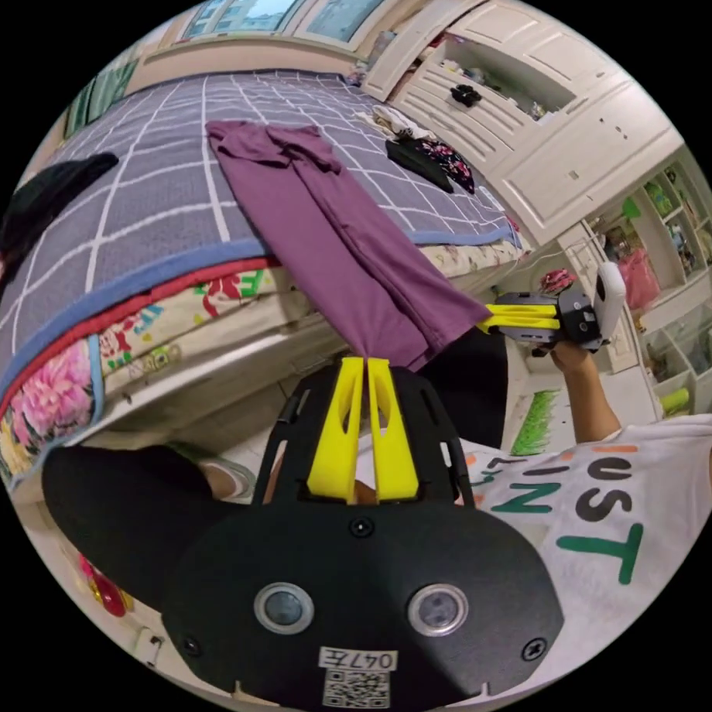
Query: From the viewpoint of this shot, is point (200,461) under 20 cm away? Yes or no?
Result: no
Query: By what amount is point (525,283) deeper than point (285,326)?
Result: 72.1 cm
Query: From the camera, how far is point (210,191)?
Result: 23.0 cm
Query: Now find how far point (228,261) is from point (228,443).
Result: 55.7 cm
